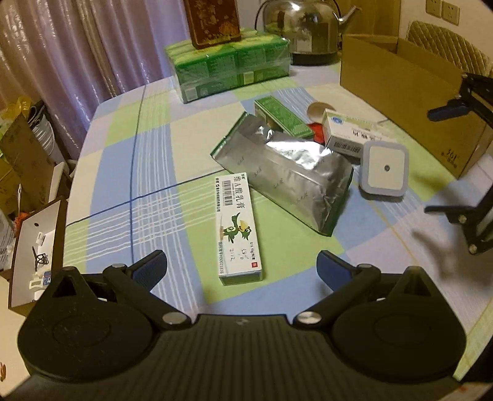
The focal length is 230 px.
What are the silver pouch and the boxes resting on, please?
A table with a checked tablecloth

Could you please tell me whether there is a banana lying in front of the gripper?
No, there isn't.

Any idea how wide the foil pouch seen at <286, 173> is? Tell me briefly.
The foil pouch seen at <286, 173> is approximately 8.1 centimeters in width.

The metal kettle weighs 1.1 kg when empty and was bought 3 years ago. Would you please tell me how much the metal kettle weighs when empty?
1.1 kg

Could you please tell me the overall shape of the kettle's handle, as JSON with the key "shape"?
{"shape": "curved"}

